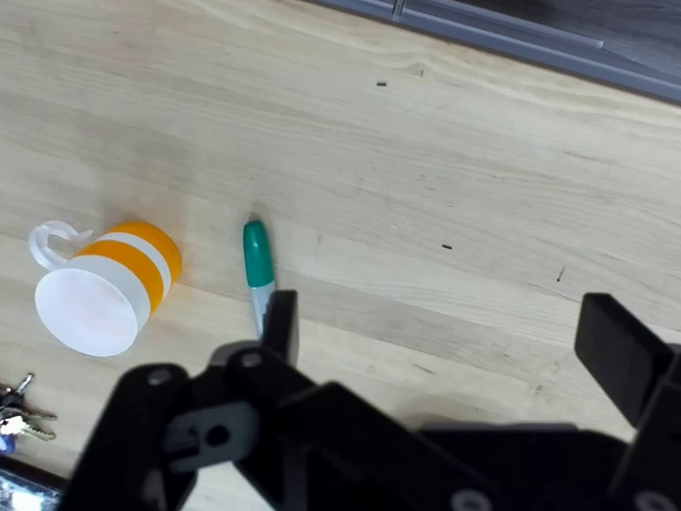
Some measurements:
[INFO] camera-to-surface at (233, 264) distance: 42.1 centimeters
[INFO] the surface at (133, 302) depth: 35.0 centimeters
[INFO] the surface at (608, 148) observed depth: 33.8 centimeters
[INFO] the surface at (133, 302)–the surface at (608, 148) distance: 33.0 centimeters
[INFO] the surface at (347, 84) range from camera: 34.2 centimeters
